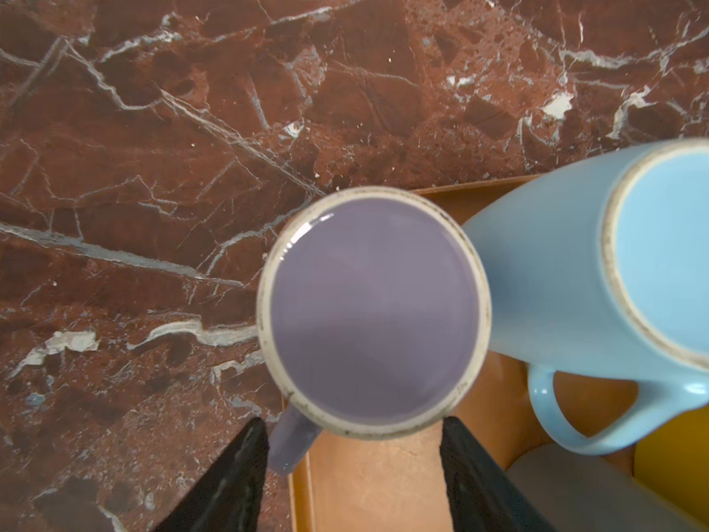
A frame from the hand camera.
What width must the gripper clear to close on the lilac ceramic mug located at column 374, row 303? A rough figure will do.
Answer: 7 cm.
Checking: how far is the blue mug located at column 628, row 252 from my camera right now? A rough figure will do.
Answer: 8 cm.
